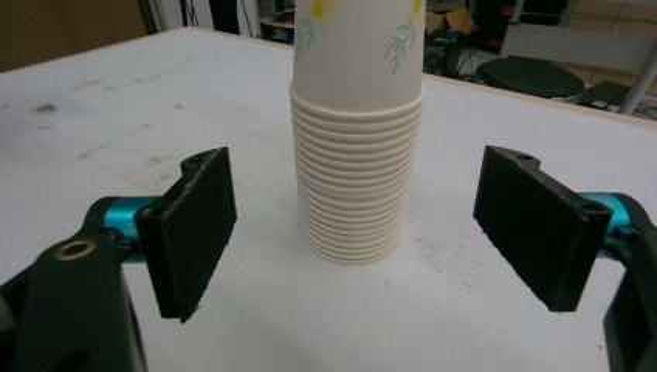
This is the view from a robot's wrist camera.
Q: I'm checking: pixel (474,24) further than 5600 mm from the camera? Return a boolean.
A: false
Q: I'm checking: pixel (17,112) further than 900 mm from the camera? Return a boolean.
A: false
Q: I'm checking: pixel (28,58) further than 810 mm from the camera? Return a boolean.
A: true
